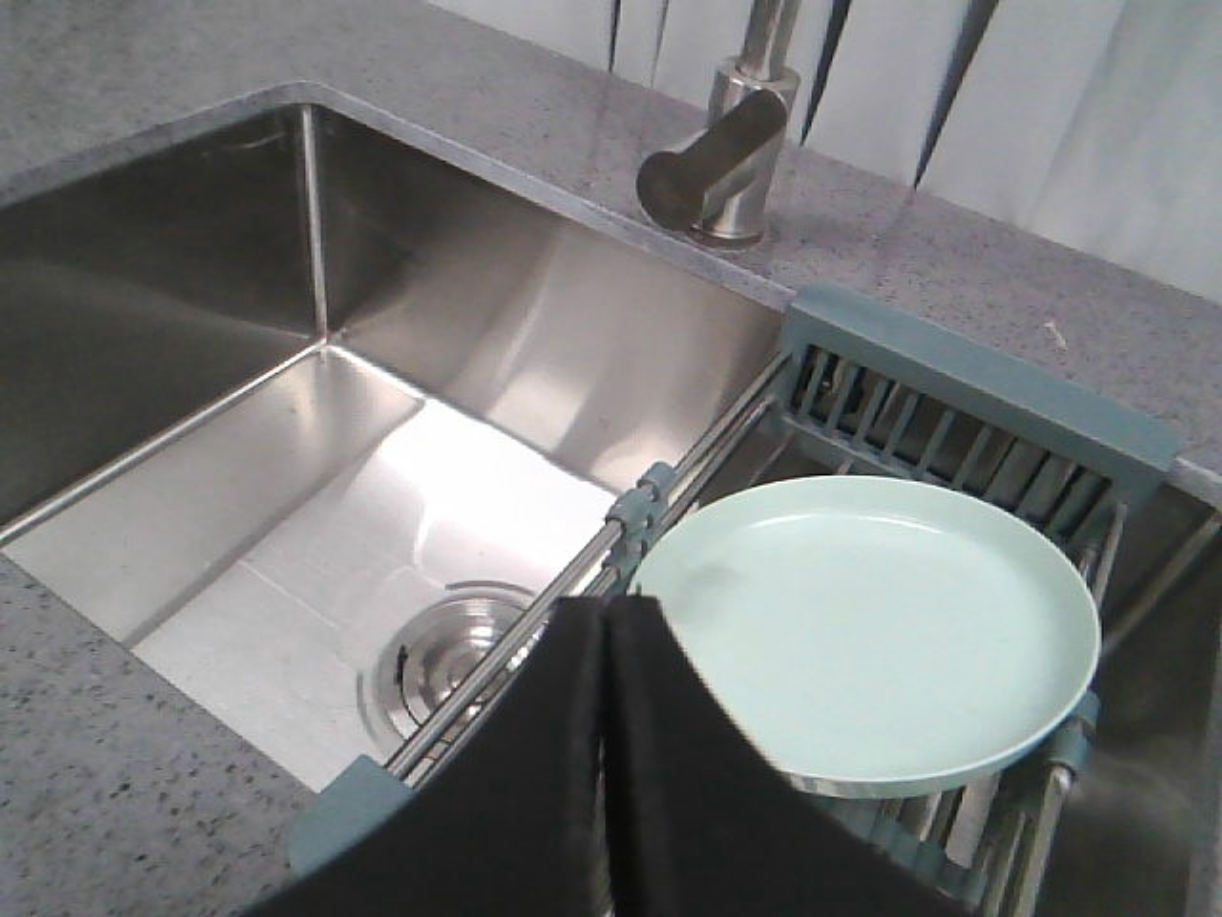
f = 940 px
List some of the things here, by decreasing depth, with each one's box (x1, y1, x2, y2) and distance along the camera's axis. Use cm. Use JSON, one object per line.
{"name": "stainless steel sink", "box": [0, 107, 1222, 917], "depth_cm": 68.5}
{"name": "gray dish drying rack", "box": [386, 285, 1178, 917], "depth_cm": 49.7}
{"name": "metal faucet", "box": [636, 0, 800, 246], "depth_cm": 46.7}
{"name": "light green plate", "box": [632, 476, 1100, 799], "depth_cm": 39.5}

